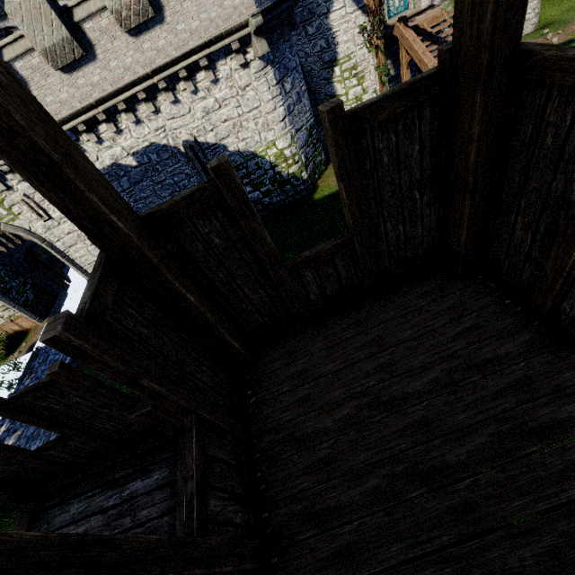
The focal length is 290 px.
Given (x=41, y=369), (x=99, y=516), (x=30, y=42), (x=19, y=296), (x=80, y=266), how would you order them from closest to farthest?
(x=99, y=516) < (x=30, y=42) < (x=41, y=369) < (x=80, y=266) < (x=19, y=296)

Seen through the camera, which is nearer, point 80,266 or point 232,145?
point 232,145

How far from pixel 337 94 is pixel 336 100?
790 inches

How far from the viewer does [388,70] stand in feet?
58.9

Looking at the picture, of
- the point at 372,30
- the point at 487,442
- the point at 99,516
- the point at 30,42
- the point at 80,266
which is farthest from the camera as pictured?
the point at 80,266

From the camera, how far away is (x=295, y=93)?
14.9 meters

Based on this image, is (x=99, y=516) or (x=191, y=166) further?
(x=191, y=166)

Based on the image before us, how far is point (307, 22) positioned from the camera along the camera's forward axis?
16.4m

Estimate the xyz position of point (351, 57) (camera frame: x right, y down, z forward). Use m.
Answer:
(3.79, -13.59, 16.95)

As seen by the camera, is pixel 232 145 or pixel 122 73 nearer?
pixel 122 73

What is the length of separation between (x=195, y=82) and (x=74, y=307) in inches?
613

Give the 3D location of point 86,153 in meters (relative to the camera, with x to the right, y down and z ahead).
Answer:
(-9.44, -6.31, 13.52)

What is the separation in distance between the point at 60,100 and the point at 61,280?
528 inches

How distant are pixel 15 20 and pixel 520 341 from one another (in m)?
16.4

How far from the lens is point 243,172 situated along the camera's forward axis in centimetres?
1589

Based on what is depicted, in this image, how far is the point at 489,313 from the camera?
9.77ft

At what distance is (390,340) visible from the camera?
3158mm

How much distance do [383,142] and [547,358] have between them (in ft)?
7.82

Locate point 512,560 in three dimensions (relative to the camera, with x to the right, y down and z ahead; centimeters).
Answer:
(149, 180, 190)

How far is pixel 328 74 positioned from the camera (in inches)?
706

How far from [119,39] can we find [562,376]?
15882 mm

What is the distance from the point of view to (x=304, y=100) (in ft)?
51.2

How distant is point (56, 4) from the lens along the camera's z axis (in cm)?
1013
